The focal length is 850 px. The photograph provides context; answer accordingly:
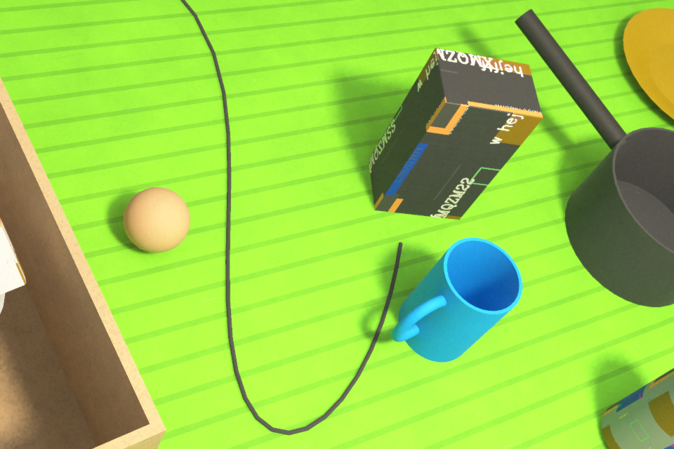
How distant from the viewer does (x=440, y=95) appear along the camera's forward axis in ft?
2.388

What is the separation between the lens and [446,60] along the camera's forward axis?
29.28 inches

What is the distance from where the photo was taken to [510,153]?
78.7 cm

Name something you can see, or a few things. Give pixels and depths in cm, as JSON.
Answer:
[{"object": "ball", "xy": [156, 219], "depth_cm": 70.8}]

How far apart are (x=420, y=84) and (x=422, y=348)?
9.42 inches

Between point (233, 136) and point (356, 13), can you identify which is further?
point (356, 13)

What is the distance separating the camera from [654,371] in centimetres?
86.0

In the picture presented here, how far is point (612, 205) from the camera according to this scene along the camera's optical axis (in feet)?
2.786

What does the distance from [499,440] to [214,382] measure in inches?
10.27

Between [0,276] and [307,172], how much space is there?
0.379m

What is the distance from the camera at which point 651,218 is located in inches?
38.20

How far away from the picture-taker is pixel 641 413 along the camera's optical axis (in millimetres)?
746

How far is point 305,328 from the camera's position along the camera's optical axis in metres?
0.759

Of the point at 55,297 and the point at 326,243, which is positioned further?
the point at 326,243

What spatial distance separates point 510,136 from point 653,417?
274mm

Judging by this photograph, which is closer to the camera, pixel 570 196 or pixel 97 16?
pixel 97 16

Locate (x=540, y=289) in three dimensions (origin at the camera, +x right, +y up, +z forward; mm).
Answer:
(208, -66, 869)

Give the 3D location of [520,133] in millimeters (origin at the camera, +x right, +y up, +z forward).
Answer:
(164, 81, 762)
